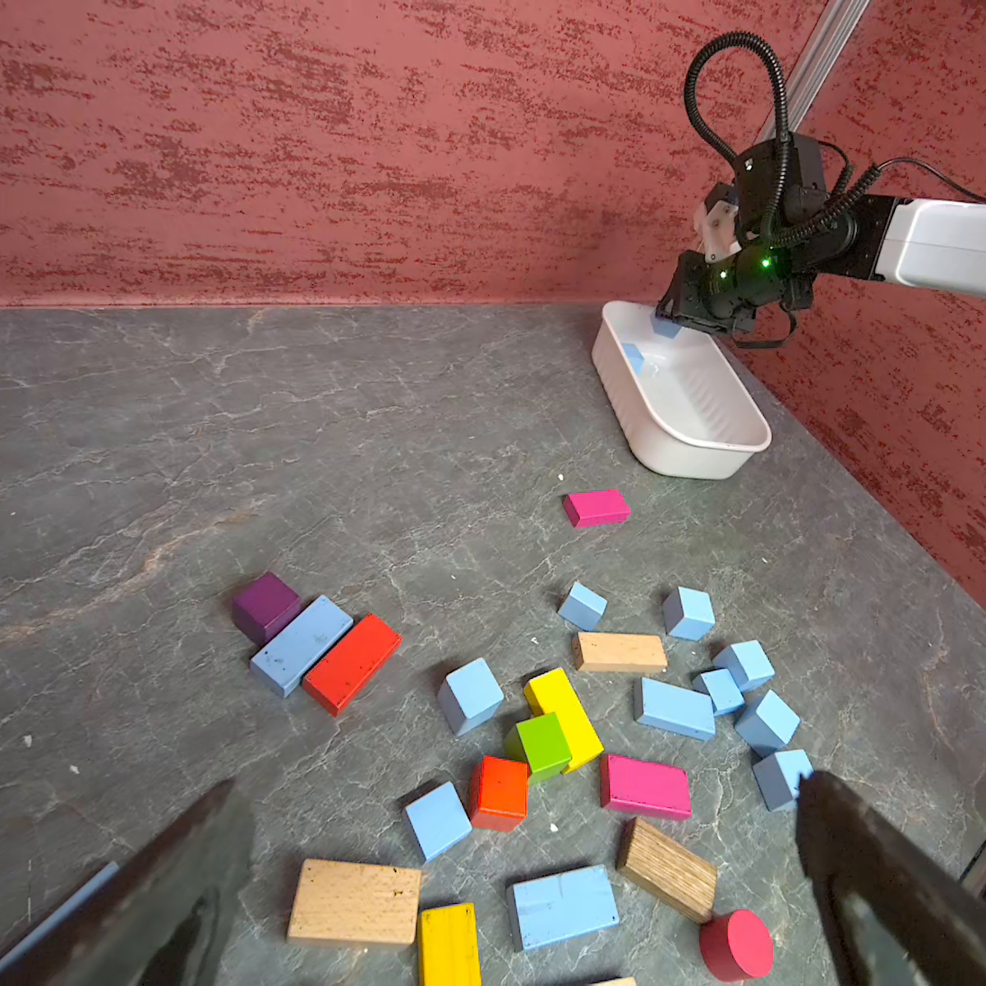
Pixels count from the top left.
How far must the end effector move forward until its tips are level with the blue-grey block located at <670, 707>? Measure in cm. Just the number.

24.2

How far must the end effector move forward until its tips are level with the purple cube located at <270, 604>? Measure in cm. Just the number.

22.2

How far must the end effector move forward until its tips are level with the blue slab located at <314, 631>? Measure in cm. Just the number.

22.5

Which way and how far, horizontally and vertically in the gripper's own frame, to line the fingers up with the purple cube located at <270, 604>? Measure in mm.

162 left, 133 down

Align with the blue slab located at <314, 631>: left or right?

left

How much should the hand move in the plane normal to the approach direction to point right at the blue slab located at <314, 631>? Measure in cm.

13.9 left, 15.6 down

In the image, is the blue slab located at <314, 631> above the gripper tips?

yes

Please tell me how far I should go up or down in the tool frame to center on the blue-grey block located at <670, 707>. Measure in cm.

23.9 down

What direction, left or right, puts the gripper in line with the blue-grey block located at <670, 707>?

right

